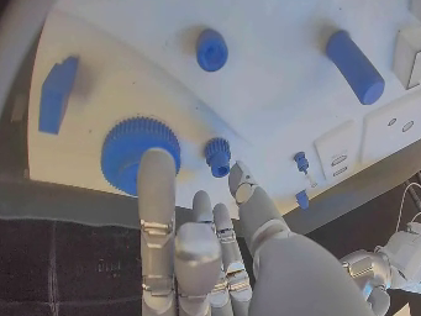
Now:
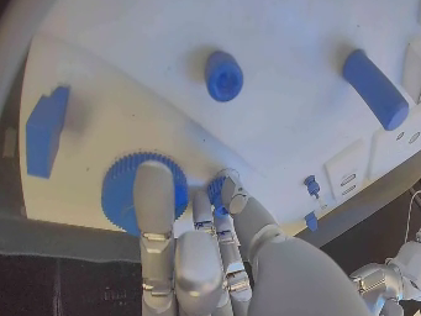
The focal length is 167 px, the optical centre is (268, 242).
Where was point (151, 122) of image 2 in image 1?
[149, 90]
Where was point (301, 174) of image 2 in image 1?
[291, 150]
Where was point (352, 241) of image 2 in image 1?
[345, 227]
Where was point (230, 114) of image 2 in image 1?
[219, 84]
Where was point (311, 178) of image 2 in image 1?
[301, 154]
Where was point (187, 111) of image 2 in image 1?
[181, 80]
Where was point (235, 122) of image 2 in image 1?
[224, 92]
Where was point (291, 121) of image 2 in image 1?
[278, 94]
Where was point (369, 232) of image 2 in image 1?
[362, 220]
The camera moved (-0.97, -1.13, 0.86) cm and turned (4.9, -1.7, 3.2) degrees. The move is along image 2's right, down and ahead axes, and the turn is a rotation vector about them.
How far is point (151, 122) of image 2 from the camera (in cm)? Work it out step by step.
Match in image 1: (149, 90)
Lens distortion: too large to triangulate
Depth: about 6.6 cm
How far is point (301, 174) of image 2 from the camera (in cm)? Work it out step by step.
Match in image 1: (291, 150)
Lens distortion: too large to triangulate
Depth: about 17.6 cm
